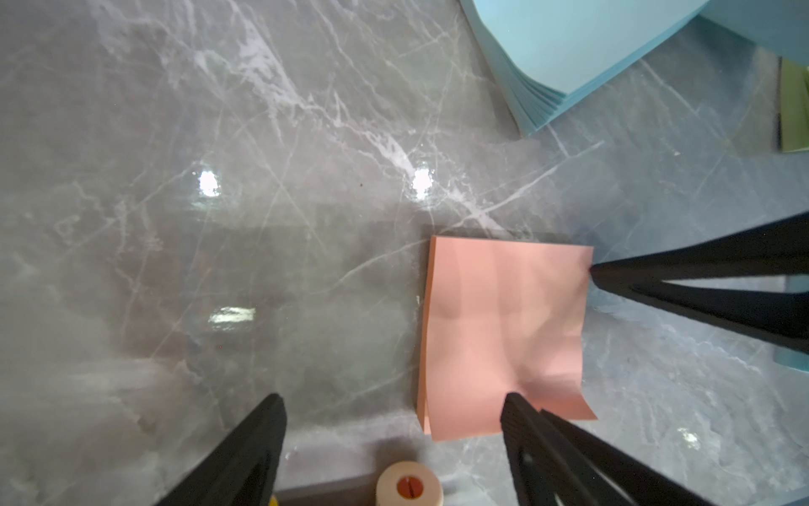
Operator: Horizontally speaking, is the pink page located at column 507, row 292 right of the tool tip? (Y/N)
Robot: Y
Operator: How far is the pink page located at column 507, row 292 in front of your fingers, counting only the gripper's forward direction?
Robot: 4.0 cm
